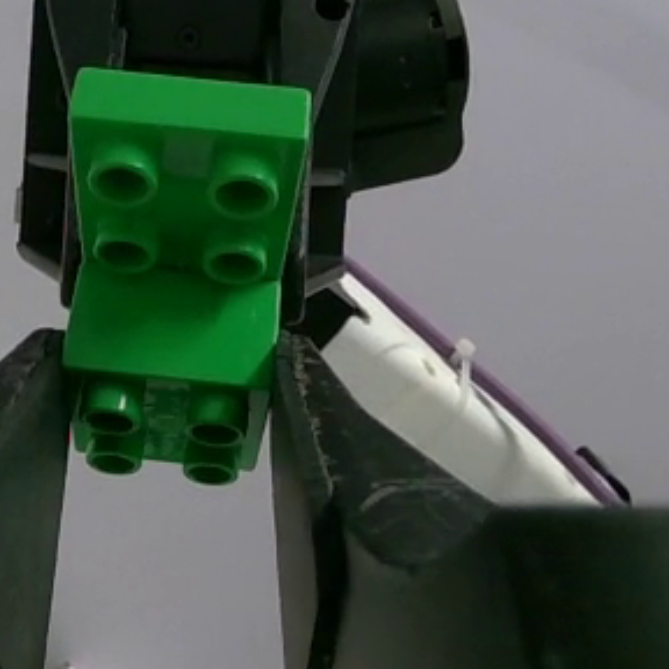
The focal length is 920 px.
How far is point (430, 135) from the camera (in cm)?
32.0
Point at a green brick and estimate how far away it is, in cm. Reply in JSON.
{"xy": [186, 166], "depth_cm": 12.6}
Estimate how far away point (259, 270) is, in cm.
13.9
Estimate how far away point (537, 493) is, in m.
0.371
